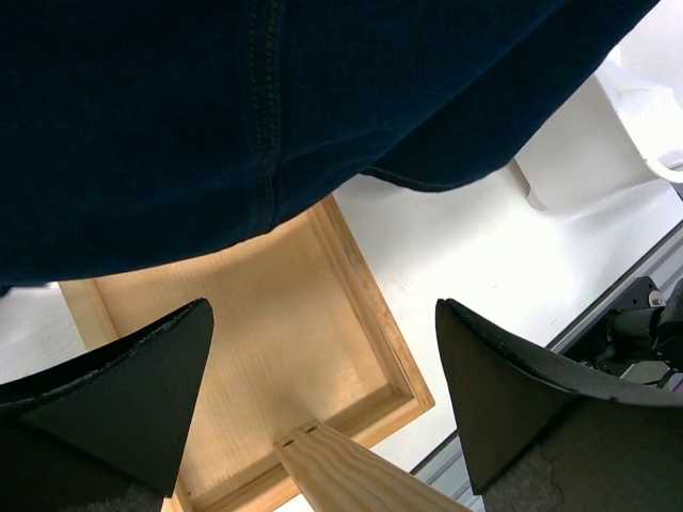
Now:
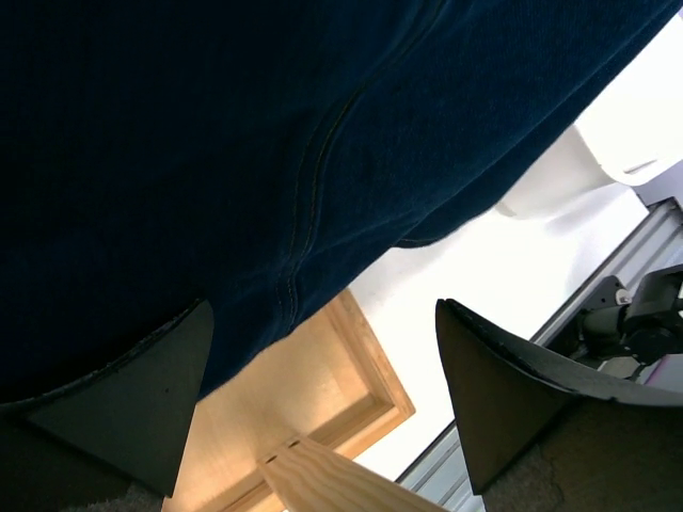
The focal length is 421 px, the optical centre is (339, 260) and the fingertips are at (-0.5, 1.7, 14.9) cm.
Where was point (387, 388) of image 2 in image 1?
[408, 380]
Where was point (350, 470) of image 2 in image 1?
[367, 460]
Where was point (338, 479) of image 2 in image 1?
[356, 468]
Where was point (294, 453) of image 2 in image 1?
[311, 439]
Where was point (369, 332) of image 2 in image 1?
[392, 322]
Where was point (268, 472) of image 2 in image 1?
[284, 455]
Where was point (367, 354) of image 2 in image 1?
[388, 344]
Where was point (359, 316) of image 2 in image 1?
[382, 305]
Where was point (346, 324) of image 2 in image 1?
[368, 313]
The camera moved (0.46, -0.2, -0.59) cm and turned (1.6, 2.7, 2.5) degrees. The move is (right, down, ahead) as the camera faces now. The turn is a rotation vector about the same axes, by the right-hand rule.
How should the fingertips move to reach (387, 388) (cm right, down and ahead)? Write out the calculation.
Match in image 1: (408, 380)
Lens distortion: small
Corrected for the turn = (408, 380) rotated by (-1.6, -2.7, -2.5) degrees = (394, 389)
Parallax in x = 394 - 387 = 7 px, too small to triangulate
Depth by eye ≈ 39.0 cm
Right of the camera = (x - centre x) * depth / focal length = (387 - 339) * 39.0 / 421 = 4.4 cm
Down from the camera = (y - centre y) * depth / focal length = (388 - 260) * 39.0 / 421 = 11.9 cm
From the fingertips = (right, down, depth) - fingertips = (4.4, 11.9, 39.0) - (-0.5, 1.7, 14.9) = (4.9, 10.2, 24.1) cm
Between the fingers? no
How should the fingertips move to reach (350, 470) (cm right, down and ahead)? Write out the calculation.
Match in image 1: (367, 460)
Lens distortion: small
Corrected for the turn = (367, 460) rotated by (-1.6, -2.7, -2.5) degrees = (356, 473)
Parallax in x = 356 - 350 = 6 px, too small to triangulate
Depth by eye ≈ 25.3 cm
Right of the camera = (x - centre x) * depth / focal length = (350 - 339) * 25.3 / 421 = 0.7 cm
Down from the camera = (y - centre y) * depth / focal length = (470 - 260) * 25.3 / 421 = 12.6 cm
From the fingertips = (right, down, depth) - fingertips = (0.7, 12.6, 25.3) - (-0.5, 1.7, 14.9) = (1.2, 10.9, 10.4) cm
Between the fingers? no
